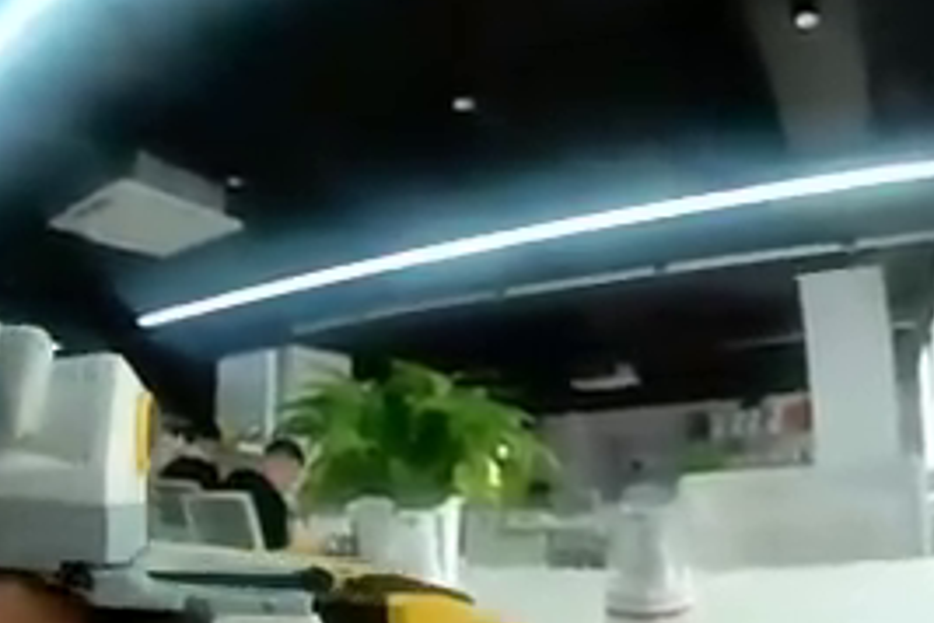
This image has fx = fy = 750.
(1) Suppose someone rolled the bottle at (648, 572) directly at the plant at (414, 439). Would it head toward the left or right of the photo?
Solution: Left.
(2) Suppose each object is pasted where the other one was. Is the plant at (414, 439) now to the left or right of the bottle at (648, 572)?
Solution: Right.
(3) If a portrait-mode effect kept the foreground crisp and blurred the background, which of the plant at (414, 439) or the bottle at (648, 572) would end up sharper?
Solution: The bottle.
